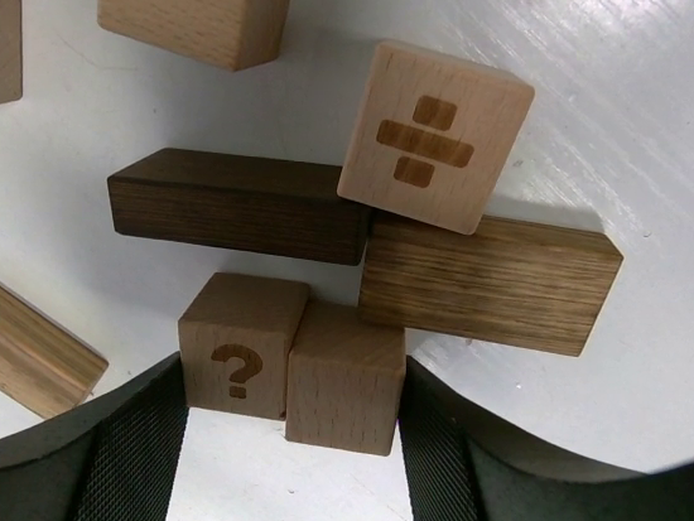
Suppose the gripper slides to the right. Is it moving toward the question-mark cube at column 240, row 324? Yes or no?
No

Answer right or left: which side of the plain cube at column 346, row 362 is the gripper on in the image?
left

